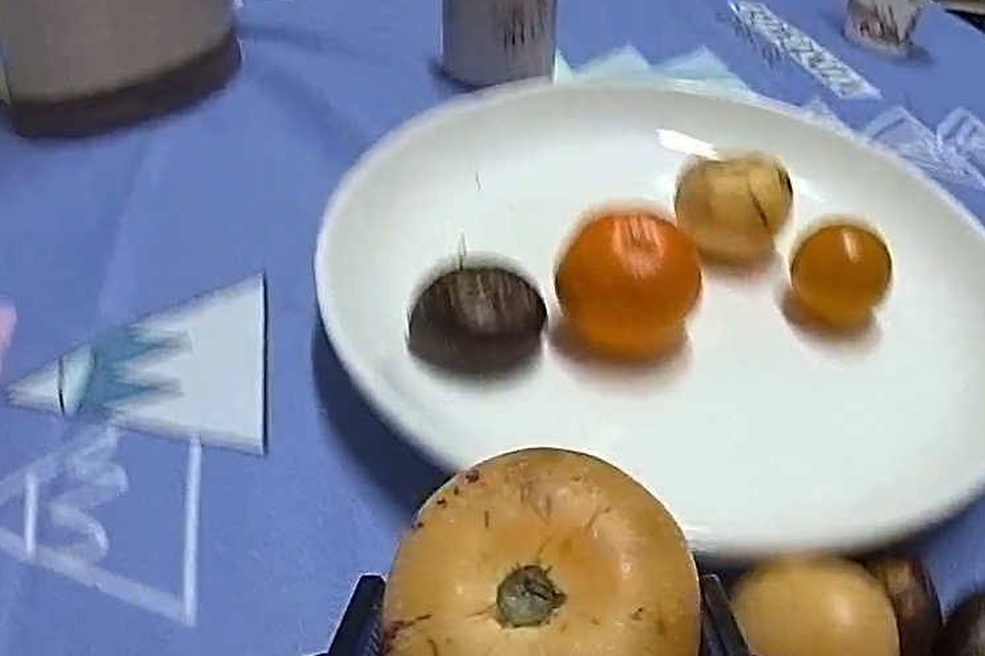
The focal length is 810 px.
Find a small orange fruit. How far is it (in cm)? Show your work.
Pixel: (629, 278)
Endpoints: (628, 209), (628, 359)
Apparent size = 359 − 209 = 150 px
Actual size ≈ 4.7 cm
Distance = focal length × actual size ÷ apparent size = 810 × 4.7 ÷ 150 = 25.4 cm
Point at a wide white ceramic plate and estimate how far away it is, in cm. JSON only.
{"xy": [775, 438], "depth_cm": 24.7}
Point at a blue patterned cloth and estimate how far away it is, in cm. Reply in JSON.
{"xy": [45, 462], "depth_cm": 23.1}
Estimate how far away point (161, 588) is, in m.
0.204
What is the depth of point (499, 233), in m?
0.315
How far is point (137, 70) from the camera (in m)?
0.390
